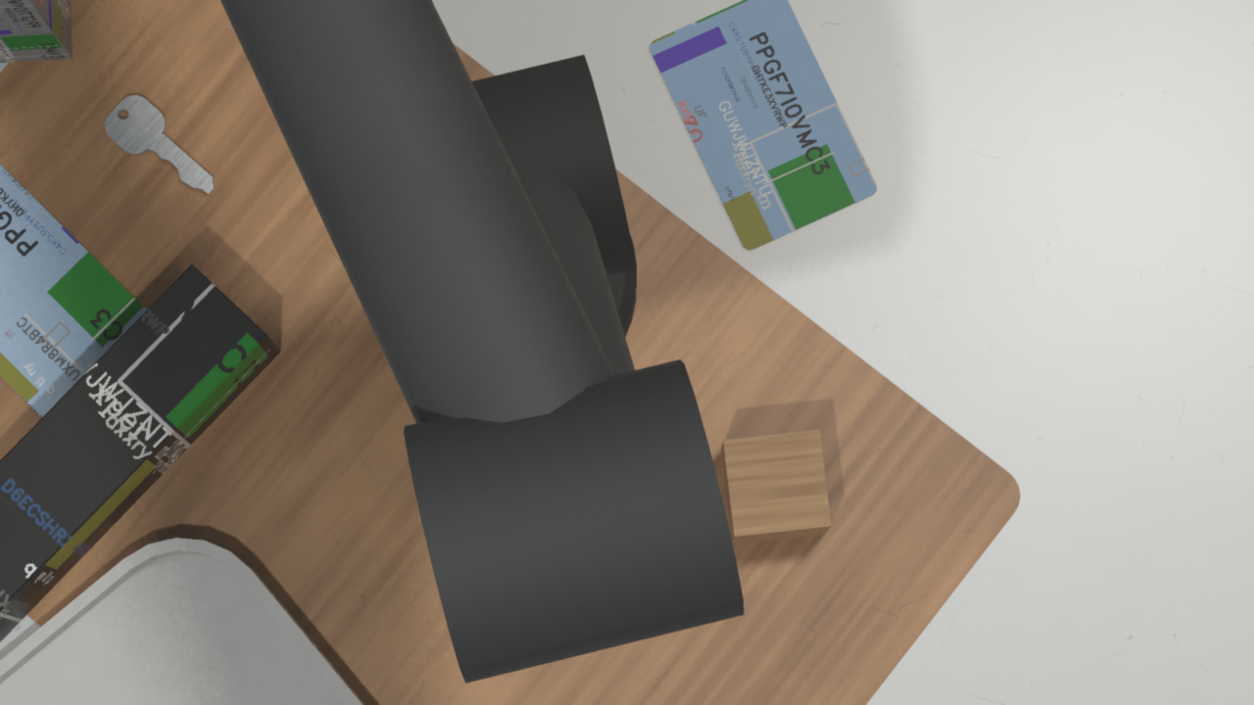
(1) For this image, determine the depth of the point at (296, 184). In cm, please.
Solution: Around 111.8 centimeters.
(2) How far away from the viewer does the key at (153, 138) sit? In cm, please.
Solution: Close to 111.7 centimeters.
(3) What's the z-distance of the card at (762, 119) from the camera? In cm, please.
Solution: Somewhere near 112.1 centimeters.
